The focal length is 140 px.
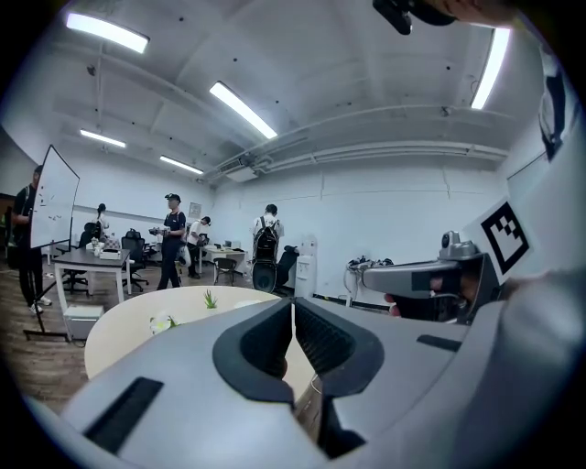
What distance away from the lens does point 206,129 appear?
7.738ft

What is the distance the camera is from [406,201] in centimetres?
202.7

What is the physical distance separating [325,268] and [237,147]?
3.610 metres

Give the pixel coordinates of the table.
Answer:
(127, 321)

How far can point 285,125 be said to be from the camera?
2416 millimetres

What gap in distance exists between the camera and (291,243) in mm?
3087

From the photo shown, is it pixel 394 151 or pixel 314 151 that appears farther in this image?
pixel 314 151

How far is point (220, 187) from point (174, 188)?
169.4 cm

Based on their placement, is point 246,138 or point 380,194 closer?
point 380,194

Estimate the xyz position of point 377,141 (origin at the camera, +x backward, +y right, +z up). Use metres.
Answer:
(-1.970, 1.531, 1.630)

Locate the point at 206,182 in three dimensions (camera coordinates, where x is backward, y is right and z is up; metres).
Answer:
(-4.612, -3.265, 1.902)

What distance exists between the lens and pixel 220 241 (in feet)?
14.402

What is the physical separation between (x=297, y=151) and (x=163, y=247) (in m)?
3.304

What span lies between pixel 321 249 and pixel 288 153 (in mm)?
2377

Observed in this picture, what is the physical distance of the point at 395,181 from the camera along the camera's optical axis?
2.145 m

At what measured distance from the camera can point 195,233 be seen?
10.135ft

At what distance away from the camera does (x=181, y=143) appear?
2.611 metres

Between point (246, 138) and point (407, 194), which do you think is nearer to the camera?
point (407, 194)
